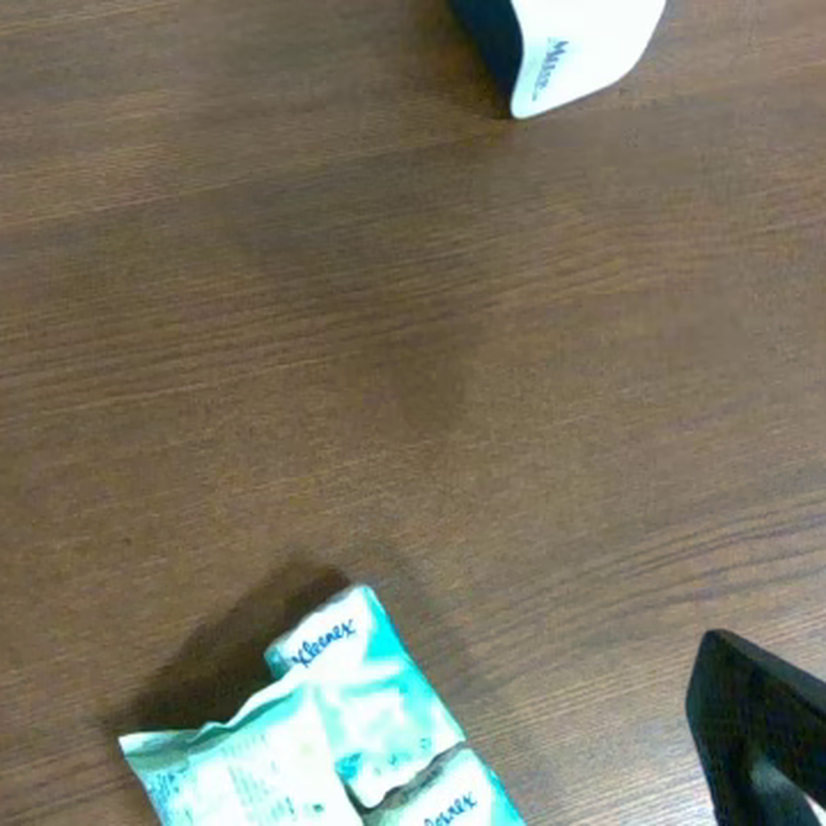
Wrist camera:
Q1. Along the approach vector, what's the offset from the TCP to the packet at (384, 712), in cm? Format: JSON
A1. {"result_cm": 14.7}

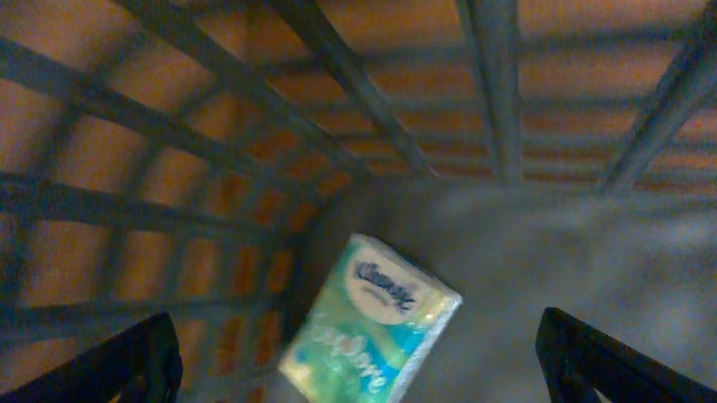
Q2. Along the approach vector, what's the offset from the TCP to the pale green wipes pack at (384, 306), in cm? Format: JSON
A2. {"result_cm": 4.5}

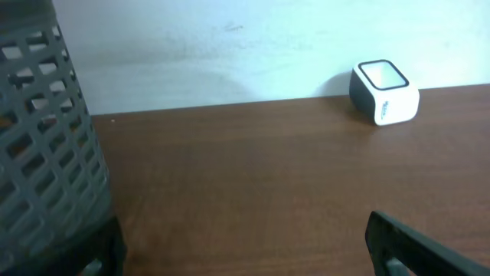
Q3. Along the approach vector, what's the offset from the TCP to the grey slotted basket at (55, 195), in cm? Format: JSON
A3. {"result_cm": 13.4}

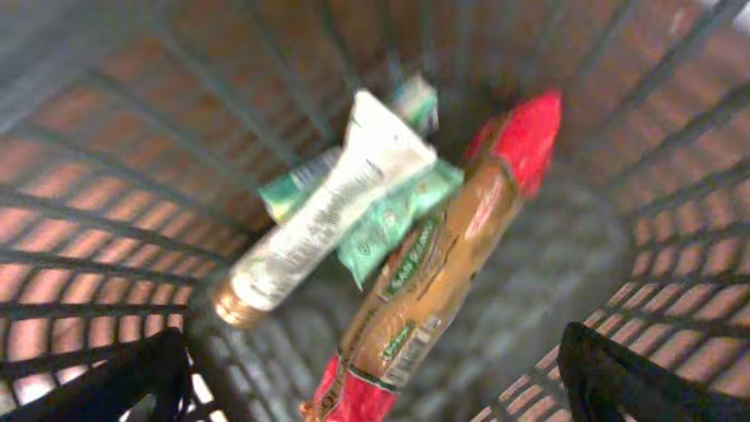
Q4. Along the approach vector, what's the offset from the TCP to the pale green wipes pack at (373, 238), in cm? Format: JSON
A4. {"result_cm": 20.5}

